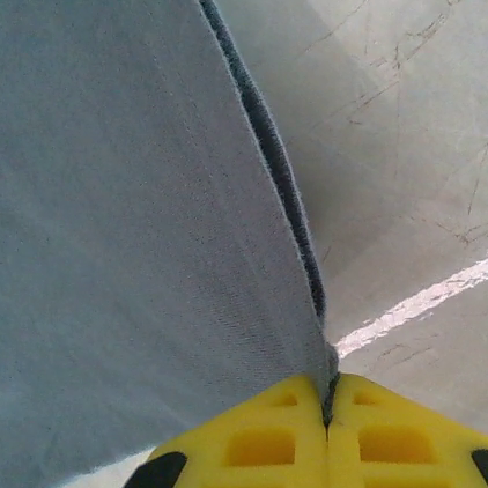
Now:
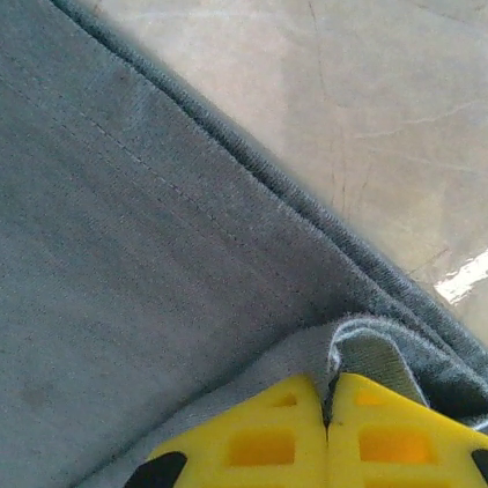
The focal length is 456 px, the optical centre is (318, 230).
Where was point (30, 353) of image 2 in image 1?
out of view
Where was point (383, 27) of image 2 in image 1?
out of view
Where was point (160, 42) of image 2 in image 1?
out of view
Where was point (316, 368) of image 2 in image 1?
on the gripper
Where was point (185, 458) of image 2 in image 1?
on the gripper
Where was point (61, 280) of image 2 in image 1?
out of view
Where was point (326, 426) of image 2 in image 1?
on the gripper
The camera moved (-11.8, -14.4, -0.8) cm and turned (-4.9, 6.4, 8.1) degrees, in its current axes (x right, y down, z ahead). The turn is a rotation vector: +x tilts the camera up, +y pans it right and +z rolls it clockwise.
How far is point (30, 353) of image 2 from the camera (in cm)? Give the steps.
In image 1: out of view, so can't triangulate
Depth ≈ 13.8 cm
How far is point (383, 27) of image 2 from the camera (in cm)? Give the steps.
In image 1: out of view, so can't triangulate
Depth ≈ 7.8 cm
